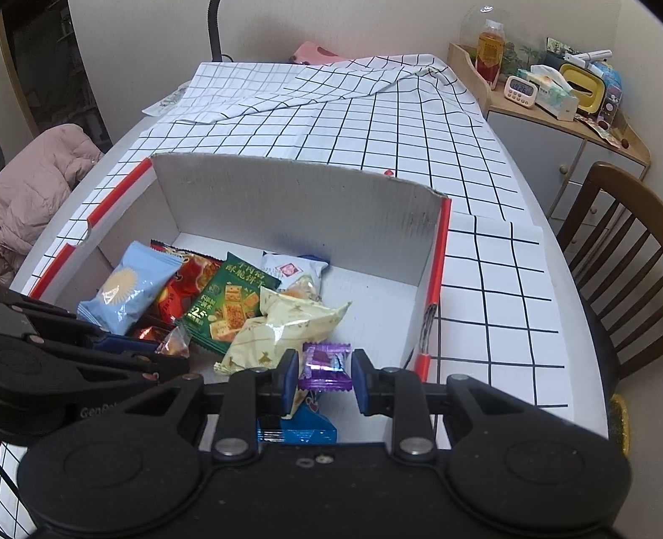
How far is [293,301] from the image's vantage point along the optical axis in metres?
0.194

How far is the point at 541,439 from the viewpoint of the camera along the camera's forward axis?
4.9cm

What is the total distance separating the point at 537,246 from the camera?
0.319 meters

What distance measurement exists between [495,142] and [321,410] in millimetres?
527

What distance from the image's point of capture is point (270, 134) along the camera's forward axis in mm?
492

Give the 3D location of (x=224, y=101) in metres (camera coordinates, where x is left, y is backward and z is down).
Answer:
(0.239, -0.603, -0.381)

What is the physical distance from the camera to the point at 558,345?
245 millimetres

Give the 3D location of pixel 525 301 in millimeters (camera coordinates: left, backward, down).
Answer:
(-201, -279, 31)

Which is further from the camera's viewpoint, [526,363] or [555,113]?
[555,113]

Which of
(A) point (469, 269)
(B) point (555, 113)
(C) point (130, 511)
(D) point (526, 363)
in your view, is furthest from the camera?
(B) point (555, 113)

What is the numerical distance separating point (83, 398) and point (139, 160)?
0.546 metres

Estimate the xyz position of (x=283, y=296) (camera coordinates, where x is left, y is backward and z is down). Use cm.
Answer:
(3.1, -20.2, 1.8)

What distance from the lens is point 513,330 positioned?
0.260 m

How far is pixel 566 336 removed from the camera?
0.822 feet

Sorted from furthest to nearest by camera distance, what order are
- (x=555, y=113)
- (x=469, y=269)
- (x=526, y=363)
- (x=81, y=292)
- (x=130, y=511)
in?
(x=555, y=113) → (x=469, y=269) → (x=526, y=363) → (x=81, y=292) → (x=130, y=511)

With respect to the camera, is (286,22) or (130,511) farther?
(286,22)

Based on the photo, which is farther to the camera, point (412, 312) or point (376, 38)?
point (376, 38)

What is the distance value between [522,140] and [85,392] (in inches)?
31.90

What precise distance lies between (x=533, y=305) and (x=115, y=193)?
1.391ft

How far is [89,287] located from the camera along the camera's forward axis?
0.725 feet

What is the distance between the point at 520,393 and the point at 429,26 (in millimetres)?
926

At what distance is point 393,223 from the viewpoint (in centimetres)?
24.7

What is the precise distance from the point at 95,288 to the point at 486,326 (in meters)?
0.365
